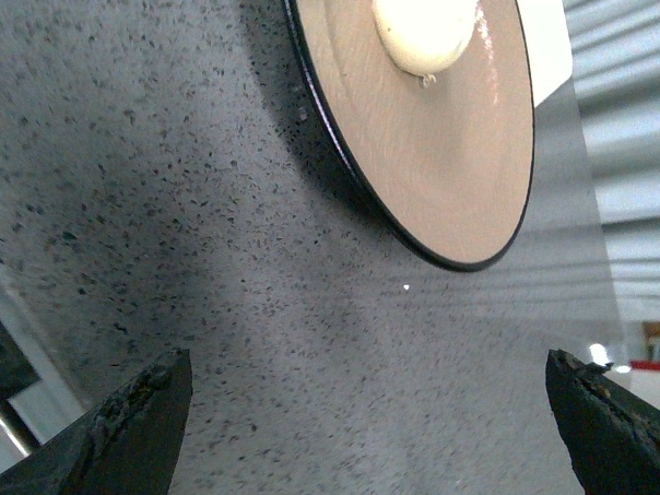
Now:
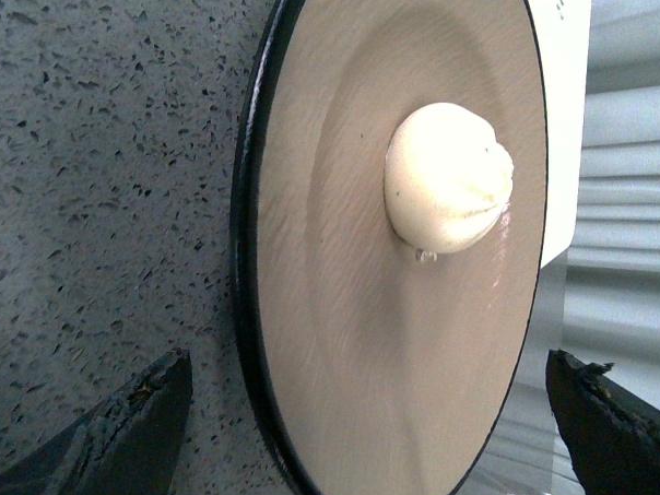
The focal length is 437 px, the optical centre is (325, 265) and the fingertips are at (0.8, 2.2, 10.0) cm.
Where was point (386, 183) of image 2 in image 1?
[378, 24]
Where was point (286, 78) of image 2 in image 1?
out of view
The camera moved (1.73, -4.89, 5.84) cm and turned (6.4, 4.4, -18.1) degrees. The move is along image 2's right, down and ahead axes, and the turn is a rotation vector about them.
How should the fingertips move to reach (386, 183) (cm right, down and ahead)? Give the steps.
Same point in image 1: (378, 24)
Lens distortion: small
Corrected for the turn = (378, 24) rotated by (-6.4, -4.4, 18.1) degrees = (403, 107)
Shift in y = 107 - 183 = -76 px
Pixels from centre = 107 - 265 = -158 px
Depth = (focal length · move down - pixels from centre · move ahead) / shift = (437 · (-4.89) - (-158) · 5.84) / (-76) = (-2136.93 - (-922.72)) / (-76) = -1214.21 / (-76) = 16.0 cm
Right of the camera = (x - centre x) · depth / focal length = (386 - 325) · 16.0 / 437 = 2.2 cm
Down from the camera = (y - centre y) · depth / focal length = (183 - 265) · 16.0 / 437 = -3.0 cm
Offset = (right, down, depth) - fingertips = (2.2, -3.0, 16.0) - (0.8, 2.2, 10.0) = (1.4, -5.2, 6.0) cm
Would closing now pinch that exact spot? no
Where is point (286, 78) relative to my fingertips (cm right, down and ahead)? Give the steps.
Same point in image 1: out of view, so can't triangulate
Estimated depth ≈ 8.9 cm
Right of the camera = (x - centre x) · depth / focal length = (286 - 325) · 8.9 / 437 = -0.8 cm
Down from the camera = (y - centre y) · depth / focal length = (78 - 265) · 8.9 / 437 = -3.8 cm
Offset = (right, down, depth) - fingertips = (-0.8, -3.8, 8.9) - (0.8, 2.2, 10.0) = (-1.6, -6.0, -1.1) cm
Would closing now pinch that exact spot? no
